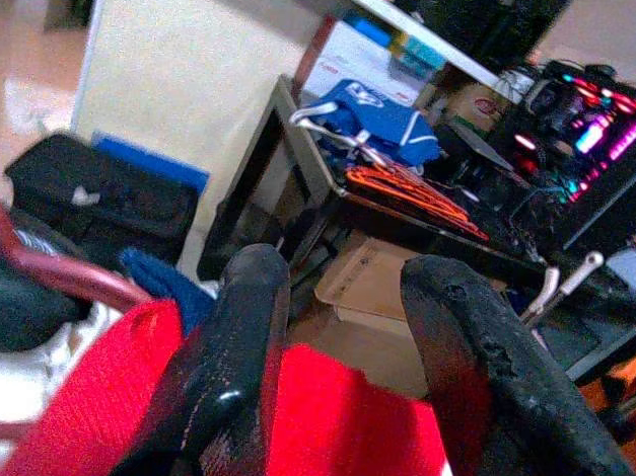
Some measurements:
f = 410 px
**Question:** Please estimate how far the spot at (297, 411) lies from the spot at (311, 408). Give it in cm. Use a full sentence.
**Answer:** Taking depth into account, the spot at (297, 411) and the spot at (311, 408) are 0.4cm apart.

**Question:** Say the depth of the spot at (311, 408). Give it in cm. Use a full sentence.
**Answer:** The camera is separated from the spot at (311, 408) by 9.7cm.

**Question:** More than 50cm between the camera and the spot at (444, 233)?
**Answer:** Yes

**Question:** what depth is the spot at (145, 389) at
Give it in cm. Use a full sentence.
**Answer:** From where the picture was taken, the spot at (145, 389) is about 7.4cm away.

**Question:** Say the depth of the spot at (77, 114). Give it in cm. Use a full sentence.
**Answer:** In camera coordinates, the spot at (77, 114) has a depth of 125.1cm.

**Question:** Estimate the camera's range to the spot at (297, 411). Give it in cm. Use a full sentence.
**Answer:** The range from the camera to the spot at (297, 411) is 9.5cm.

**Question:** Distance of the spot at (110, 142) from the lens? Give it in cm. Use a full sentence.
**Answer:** The camera is separated from the spot at (110, 142) by 129.5cm.

